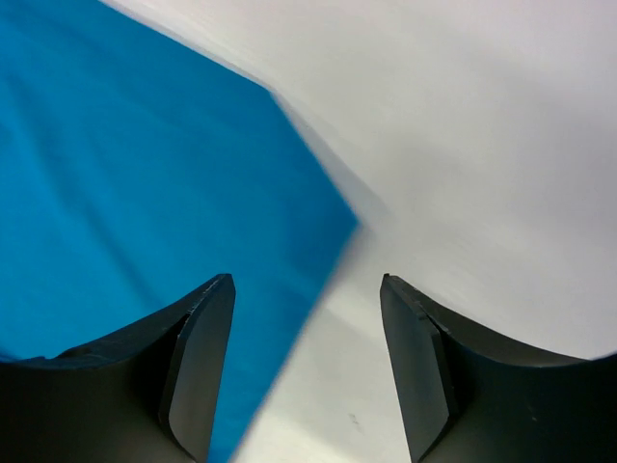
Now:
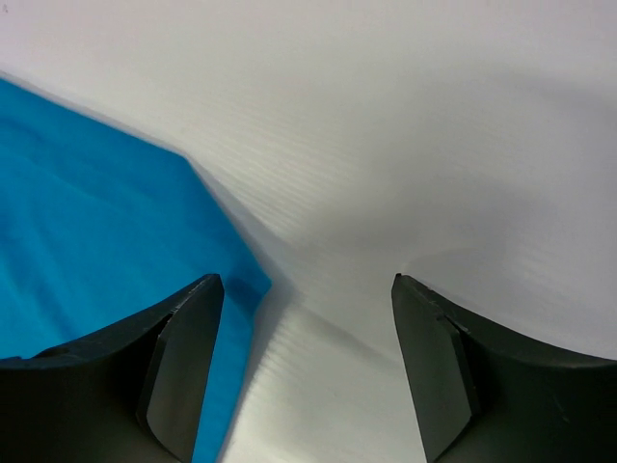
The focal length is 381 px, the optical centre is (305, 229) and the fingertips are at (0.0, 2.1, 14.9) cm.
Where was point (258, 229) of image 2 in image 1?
[344, 172]
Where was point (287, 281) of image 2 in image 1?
[368, 226]
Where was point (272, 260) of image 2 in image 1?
[355, 204]
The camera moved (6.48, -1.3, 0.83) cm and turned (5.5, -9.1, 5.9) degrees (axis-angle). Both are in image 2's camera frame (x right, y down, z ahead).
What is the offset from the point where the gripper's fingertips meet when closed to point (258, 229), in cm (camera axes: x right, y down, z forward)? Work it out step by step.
Match in image 1: (344, 172)
Lens distortion: small
With the camera's turn undone = (344, 172) rotated by (-5.5, 9.1, -5.9) degrees = (402, 201)
Disparity in x = 402 − 258 = 144 px
Pixels from centre = 402 − 305 = 97 px
Depth = (focal length × move right − pixels from centre × move ahead) ÷ disparity = (381 × 6.48 − 97 × 0.83) ÷ 144 = (2468.88 − 80.51) ÷ 144 = 2388.37 ÷ 144 = 16.6 cm
Right of the camera = (x − centre x) × depth ÷ focal length = (258 − 305) × 16.6 ÷ 381 = -2.0 cm
Down from the camera = (y − centre y) × depth ÷ focal length = (229 − 229) × 16.6 ÷ 381 = 0.0 cm
From the fingertips = (right, down, depth) − fingertips = (-2.0, 0.0, 16.6) − (0.0, 2.1, 14.9) = (-2.0, -2.1, 1.7) cm
Would closing now pinch that exact spot? no
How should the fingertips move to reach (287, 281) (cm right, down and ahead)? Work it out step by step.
Match in image 1: (368, 226)
Lens distortion: small
With the camera's turn undone = (368, 226) rotated by (-5.5, 9.1, -5.9) degrees = (434, 253)
Disparity in x = 434 − 287 = 147 px
Pixels from centre = 434 − 305 = 129 px
Depth = (focal length × move right − pixels from centre × move ahead) ÷ disparity = (381 × 6.48 − 129 × 0.83) ÷ 147 = (2468.88 − 107.07) ÷ 147 = 2361.81 ÷ 147 = 16.1 cm
Right of the camera = (x − centre x) × depth ÷ focal length = (287 − 305) × 16.1 ÷ 381 = -0.8 cm
Down from the camera = (y − centre y) × depth ÷ focal length = (281 − 229) × 16.1 ÷ 381 = 2.2 cm
From the fingertips = (right, down, depth) − fingertips = (-0.8, 2.2, 16.1) − (0.0, 2.1, 14.9) = (-0.8, 0.1, 1.2) cm
Would closing now pinch that exact spot? maybe
